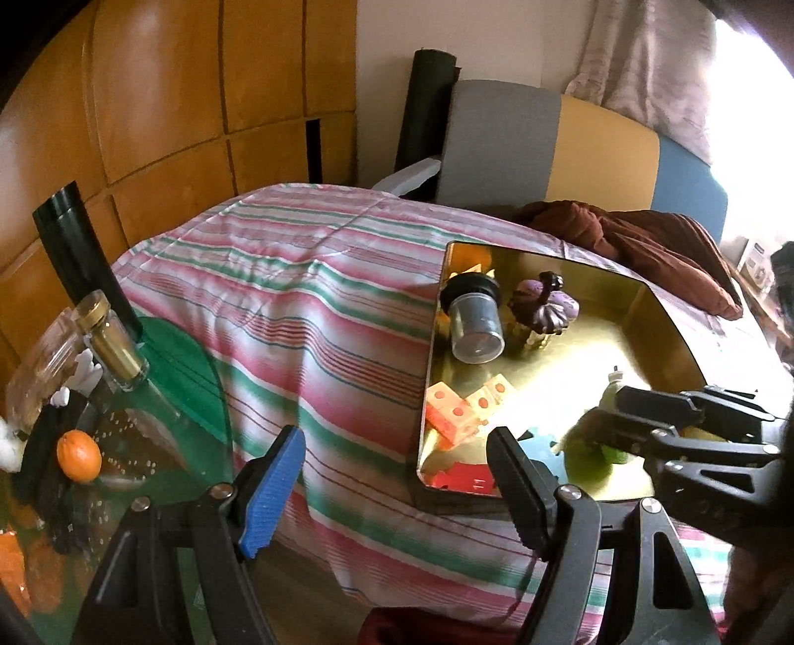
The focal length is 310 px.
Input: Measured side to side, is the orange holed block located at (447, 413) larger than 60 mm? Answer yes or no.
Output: No.
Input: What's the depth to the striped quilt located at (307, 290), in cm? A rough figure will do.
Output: Roughly 32 cm.
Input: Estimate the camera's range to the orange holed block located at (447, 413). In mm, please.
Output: Roughly 195 mm.
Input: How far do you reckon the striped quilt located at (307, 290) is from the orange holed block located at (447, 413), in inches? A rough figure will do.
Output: Roughly 8 in.
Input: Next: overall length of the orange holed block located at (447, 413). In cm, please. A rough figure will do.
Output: Roughly 4 cm.
